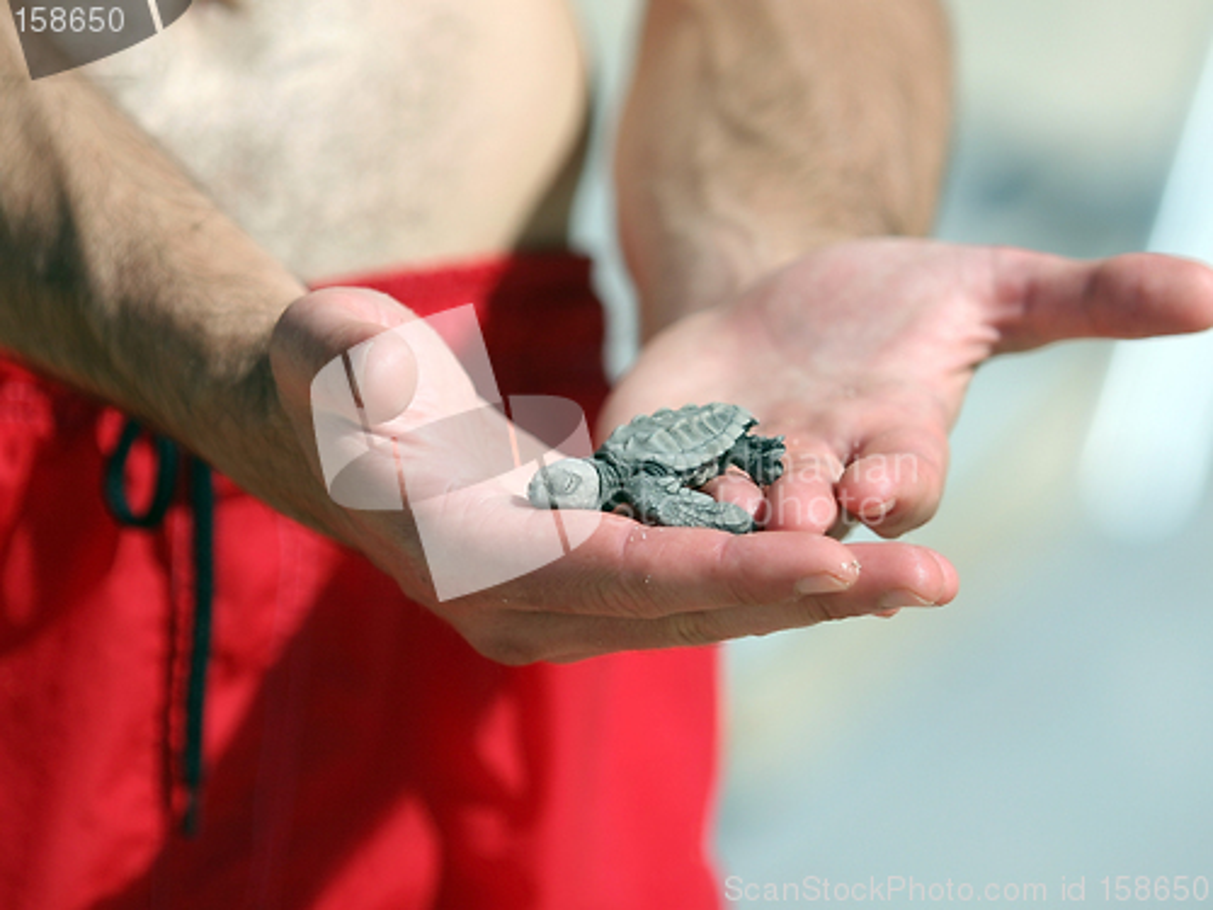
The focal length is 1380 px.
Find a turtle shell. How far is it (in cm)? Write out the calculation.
Location: (680, 435)
Opposite edges: (602, 450), (755, 423)
Apparent span = √((755 - 602)² + (450 - 423)²) = 155 px
True span ≈ 4.2 cm
Depth = focal length × true span / apparent span = 1380 × 4.2 / 155 = 37.4 cm
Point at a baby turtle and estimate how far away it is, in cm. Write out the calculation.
Location: (665, 469)
Opposite edges: (527, 491), (784, 450)
Apparent span = √((784 - 527)² + (491 - 450)²) = 260 px
True span ≈ 7.0 cm
Depth = focal length × true span / apparent span = 1380 × 7.0 / 260 = 37.2 cm
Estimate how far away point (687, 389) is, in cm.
42.4
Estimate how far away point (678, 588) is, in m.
0.287
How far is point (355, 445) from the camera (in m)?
0.307
